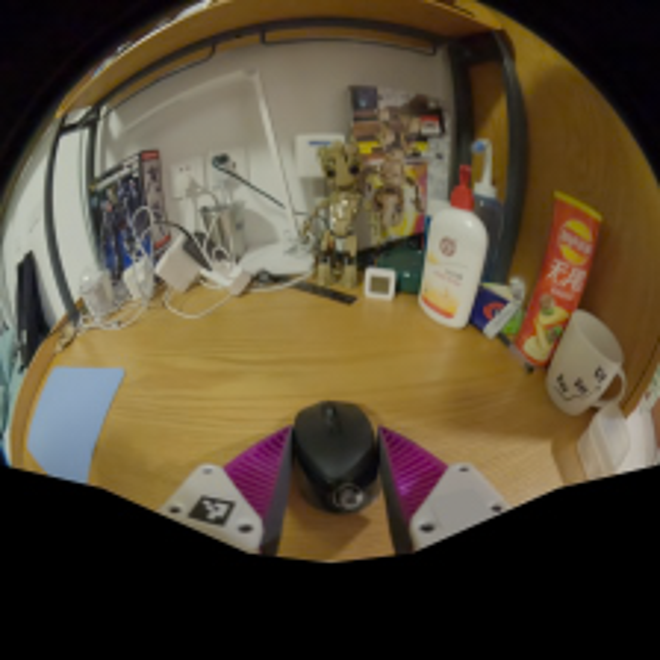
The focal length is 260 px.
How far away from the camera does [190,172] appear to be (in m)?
0.409

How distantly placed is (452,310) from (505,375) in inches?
4.17

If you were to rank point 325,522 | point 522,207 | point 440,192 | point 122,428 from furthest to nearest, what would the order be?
1. point 440,192
2. point 522,207
3. point 122,428
4. point 325,522

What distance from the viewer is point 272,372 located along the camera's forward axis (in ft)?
0.870

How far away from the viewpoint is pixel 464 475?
0.290 ft

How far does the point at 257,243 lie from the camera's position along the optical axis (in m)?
0.528

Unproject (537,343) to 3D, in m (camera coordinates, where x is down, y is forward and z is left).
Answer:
(0.017, 0.234, -0.250)

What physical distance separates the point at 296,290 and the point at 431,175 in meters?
0.337

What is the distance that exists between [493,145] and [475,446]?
1.626 feet

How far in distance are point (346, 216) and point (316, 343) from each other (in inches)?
8.71

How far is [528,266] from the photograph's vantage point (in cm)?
31.5

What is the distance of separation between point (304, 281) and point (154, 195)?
0.400 meters

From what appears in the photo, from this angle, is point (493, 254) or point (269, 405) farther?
point (493, 254)

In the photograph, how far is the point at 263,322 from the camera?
33.8 cm

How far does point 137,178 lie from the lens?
32.9cm

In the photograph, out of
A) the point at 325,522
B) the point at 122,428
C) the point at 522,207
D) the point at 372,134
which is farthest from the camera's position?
the point at 372,134

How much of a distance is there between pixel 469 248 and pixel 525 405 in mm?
183

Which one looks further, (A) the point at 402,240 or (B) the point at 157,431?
(A) the point at 402,240

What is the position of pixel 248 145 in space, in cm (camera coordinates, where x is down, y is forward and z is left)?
(-36.8, 40.0, 16.4)

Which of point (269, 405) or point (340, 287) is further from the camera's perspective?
point (340, 287)

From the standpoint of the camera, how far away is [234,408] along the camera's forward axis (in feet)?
0.745

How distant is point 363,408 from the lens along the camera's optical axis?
0.744 ft

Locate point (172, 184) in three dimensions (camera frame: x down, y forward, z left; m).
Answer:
(-0.320, 0.418, 0.349)
